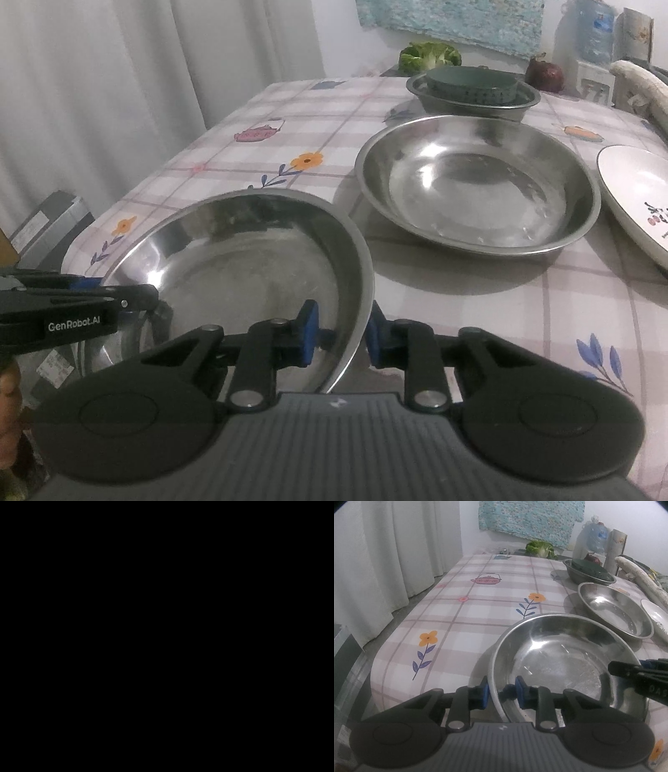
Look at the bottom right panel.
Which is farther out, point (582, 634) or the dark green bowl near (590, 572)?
dark green bowl near (590, 572)
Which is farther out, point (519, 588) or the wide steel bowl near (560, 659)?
point (519, 588)
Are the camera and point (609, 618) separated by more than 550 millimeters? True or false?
False.
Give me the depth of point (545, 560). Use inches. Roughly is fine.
20
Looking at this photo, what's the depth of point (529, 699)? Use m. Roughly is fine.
0.10
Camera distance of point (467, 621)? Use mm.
249
